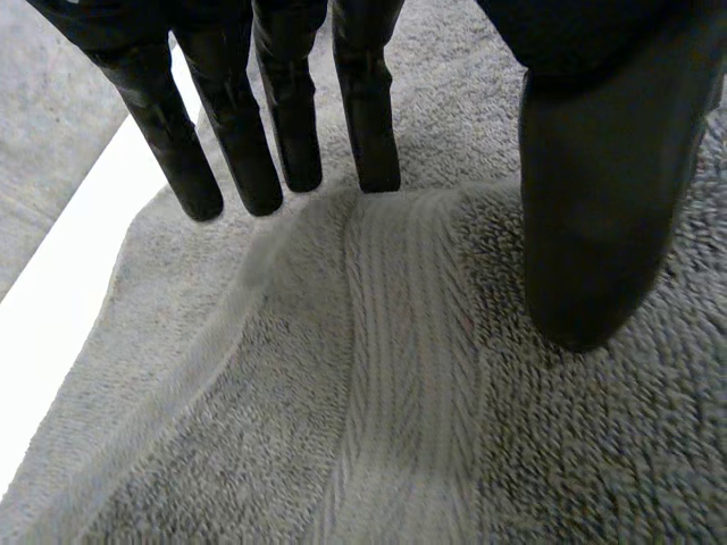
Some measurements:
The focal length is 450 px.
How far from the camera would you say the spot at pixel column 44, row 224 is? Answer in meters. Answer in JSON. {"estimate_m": 0.496}
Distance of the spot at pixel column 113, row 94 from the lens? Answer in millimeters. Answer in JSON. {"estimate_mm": 560}
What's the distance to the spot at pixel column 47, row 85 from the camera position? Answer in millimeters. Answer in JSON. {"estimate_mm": 504}
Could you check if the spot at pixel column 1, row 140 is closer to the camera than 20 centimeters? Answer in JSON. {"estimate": false}
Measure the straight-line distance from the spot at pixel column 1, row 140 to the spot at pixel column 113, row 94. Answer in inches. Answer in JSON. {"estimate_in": 5.6}
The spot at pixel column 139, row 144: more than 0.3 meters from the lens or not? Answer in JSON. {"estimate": true}
